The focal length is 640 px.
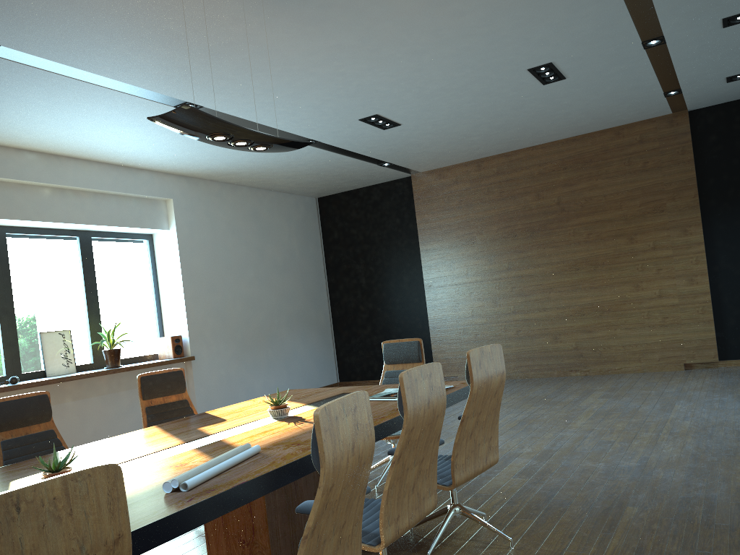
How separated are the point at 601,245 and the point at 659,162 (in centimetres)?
142

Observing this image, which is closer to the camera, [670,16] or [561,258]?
[670,16]

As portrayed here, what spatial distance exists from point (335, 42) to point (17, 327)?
5111mm

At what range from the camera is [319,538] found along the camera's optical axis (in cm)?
196

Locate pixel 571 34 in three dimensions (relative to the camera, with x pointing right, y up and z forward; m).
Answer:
(1.87, 2.52, 5.92)

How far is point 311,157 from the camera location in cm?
927

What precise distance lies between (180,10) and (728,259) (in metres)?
7.95

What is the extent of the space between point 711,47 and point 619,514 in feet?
17.4

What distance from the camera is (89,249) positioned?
8.56m

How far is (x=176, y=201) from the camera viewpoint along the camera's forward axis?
9.34m

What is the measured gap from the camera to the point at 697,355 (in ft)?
30.3

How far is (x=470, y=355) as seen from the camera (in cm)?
340

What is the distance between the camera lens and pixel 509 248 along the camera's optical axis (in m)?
10.5

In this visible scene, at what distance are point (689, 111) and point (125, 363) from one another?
876cm

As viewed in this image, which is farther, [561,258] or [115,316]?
[561,258]

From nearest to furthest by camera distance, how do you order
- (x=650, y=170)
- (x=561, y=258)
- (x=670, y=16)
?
(x=670, y=16), (x=650, y=170), (x=561, y=258)

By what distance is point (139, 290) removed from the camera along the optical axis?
30.3 feet

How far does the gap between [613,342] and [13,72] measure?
8422 mm

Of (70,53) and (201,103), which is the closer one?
(70,53)

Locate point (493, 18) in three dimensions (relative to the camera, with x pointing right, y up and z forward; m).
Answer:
(1.04, 2.43, 5.38)

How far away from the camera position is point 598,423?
253 inches

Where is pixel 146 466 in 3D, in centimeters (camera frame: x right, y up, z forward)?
(-104, -74, 297)

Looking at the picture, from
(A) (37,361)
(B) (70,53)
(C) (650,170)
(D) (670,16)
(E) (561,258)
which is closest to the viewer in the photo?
(B) (70,53)
